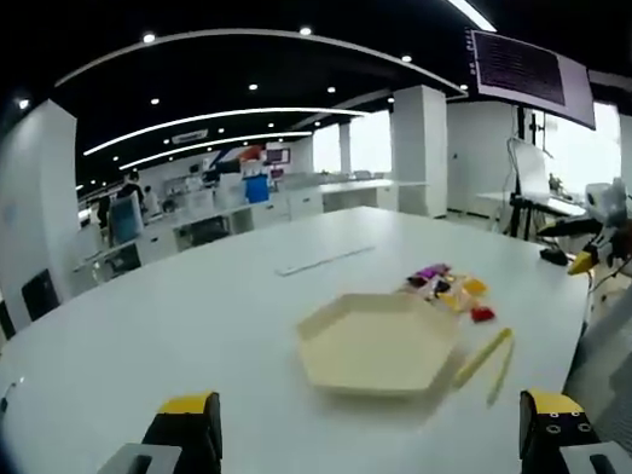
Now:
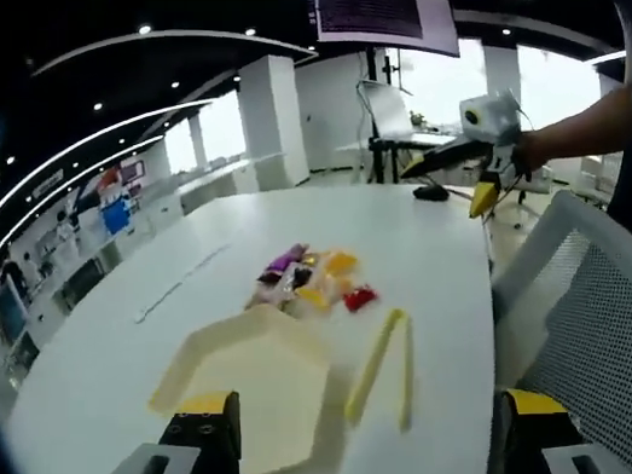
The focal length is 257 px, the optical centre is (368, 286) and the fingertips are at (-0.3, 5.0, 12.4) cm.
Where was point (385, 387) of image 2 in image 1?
[484, 374]
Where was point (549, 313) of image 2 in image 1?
[615, 371]
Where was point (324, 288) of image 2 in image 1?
[459, 299]
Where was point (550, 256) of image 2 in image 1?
[625, 321]
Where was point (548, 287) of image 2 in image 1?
[618, 348]
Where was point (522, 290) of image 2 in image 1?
[599, 348]
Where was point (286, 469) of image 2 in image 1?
[402, 395]
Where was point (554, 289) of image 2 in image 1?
[621, 347]
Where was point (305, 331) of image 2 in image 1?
[443, 319]
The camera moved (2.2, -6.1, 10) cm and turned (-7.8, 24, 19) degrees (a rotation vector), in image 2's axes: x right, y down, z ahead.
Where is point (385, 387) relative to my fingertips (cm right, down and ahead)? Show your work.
In image 1: (484, 374)
Lens distortion: significant, but it mostly cancels in the depth
Corrected for the turn = (484, 374) rotated by (7.8, -24, -19) degrees = (383, 310)
Shift in y = 310 - 387 = -77 px
Pixels from centre = 310 - 286 = 24 px
Depth = (focal length * move down - pixels from centre * move ahead) / shift = (257 * (-6.1) - 24 * 10) / (-77) = (-1567.7 - 240) / (-77) = -1807.7 / (-77) = 23.5 cm
Right of the camera ≈ 1.6 cm
Down from the camera ≈ 9.8 cm
Offset = (right, down, depth) - fingertips = (1.6, 9.8, 23.5) - (-0.3, 5.0, 12.4) = (1.9, 4.8, 11.1) cm
Is that point where the fingertips would close? no
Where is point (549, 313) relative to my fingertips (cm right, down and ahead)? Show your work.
In image 1: (615, 371)
Lens distortion: too large to triangulate
Depth by eye ≈ 22.0 cm
Right of the camera ≈ 19.0 cm
Down from the camera ≈ 2.9 cm
Offset = (right, down, depth) - fingertips = (19.0, 2.9, 22.0) - (-0.3, 5.0, 12.4) = (19.3, -2.1, 9.6) cm
Is that point where the fingertips would close? no
